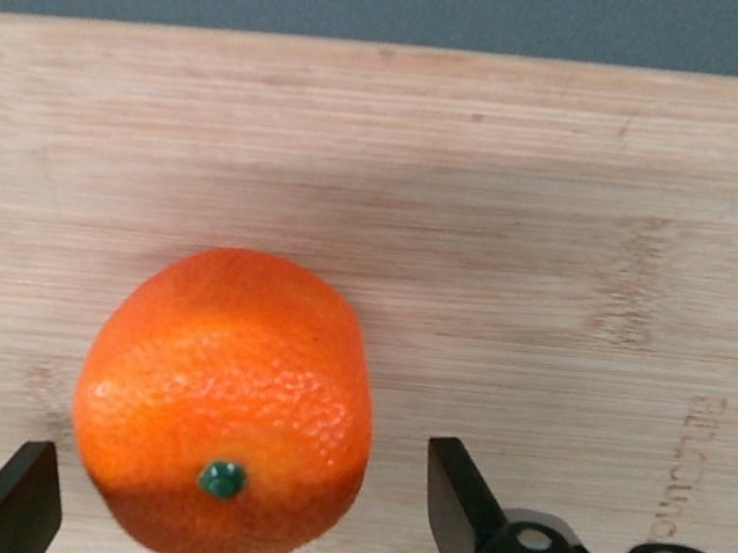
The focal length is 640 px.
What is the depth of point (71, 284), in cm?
17.3
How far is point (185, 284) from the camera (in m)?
0.139
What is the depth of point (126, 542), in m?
0.203
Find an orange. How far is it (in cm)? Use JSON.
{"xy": [224, 402], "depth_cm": 12.1}
